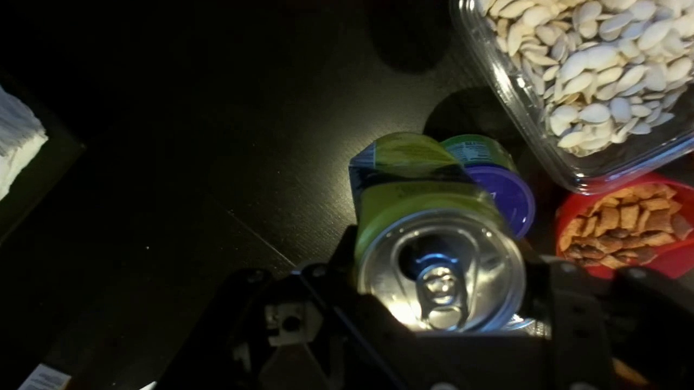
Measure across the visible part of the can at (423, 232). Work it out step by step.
Actual size ~ 5.0 cm
Endpoints: (357, 235), (506, 229)
Apparent size = sqrt((506 - 357)**2 + (235 - 229)**2) = 149 px
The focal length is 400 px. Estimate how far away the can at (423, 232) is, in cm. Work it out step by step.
Depth = focal length * actual size / apparent size = 400 * 5.0 / 149 = 13.4 cm
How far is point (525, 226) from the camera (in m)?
0.307
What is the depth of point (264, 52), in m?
0.322
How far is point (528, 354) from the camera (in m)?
0.090
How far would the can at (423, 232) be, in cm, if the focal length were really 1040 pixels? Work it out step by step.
Depth = focal length * actual size / apparent size = 1040 * 5.0 / 149 = 34.9 cm
